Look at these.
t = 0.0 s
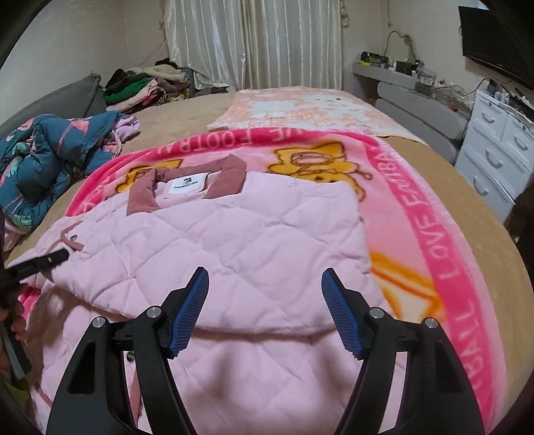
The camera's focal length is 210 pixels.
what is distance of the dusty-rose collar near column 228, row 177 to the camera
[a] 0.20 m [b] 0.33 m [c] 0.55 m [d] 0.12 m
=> [b]
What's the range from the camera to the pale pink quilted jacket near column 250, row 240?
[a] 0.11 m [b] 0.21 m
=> [b]
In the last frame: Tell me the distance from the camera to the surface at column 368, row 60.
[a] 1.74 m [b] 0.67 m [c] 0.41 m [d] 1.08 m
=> [a]
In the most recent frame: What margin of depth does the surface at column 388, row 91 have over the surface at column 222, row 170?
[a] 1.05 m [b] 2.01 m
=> [a]
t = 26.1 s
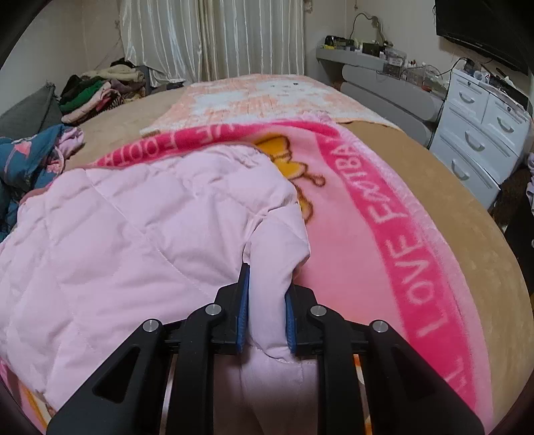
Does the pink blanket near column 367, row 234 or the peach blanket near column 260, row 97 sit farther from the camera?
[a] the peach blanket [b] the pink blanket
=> [a]
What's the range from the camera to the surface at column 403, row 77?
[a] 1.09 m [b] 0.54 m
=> [a]
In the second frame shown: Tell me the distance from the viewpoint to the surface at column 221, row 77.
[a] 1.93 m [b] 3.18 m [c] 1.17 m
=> [a]
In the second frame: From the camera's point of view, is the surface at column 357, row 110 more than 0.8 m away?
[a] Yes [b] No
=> [b]
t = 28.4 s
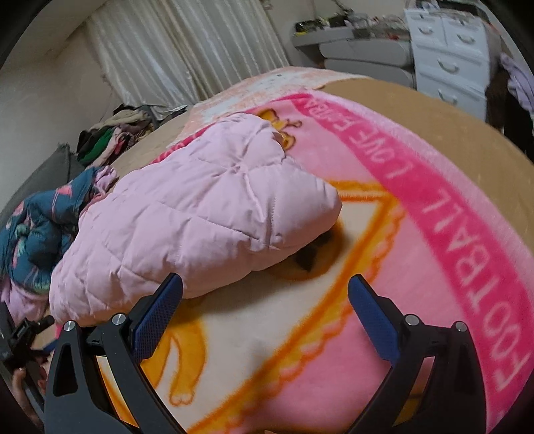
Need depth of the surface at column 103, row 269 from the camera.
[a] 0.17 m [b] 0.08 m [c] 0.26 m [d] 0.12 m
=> [a]
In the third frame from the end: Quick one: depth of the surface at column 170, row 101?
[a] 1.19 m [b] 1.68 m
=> [b]
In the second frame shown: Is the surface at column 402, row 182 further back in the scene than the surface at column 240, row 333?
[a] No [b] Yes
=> [b]
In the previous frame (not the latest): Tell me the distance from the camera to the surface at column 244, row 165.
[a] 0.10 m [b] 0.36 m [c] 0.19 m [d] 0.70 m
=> [c]
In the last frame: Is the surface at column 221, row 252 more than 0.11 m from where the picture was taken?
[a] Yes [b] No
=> [a]
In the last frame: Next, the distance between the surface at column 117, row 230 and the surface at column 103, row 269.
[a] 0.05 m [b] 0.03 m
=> [a]
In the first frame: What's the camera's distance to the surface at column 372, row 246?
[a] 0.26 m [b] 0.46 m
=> [a]
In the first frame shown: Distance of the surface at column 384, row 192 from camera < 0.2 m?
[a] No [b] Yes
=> [a]
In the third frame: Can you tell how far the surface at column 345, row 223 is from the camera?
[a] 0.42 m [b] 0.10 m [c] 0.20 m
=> [c]
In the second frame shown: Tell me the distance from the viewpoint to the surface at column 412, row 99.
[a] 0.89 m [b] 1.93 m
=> [a]
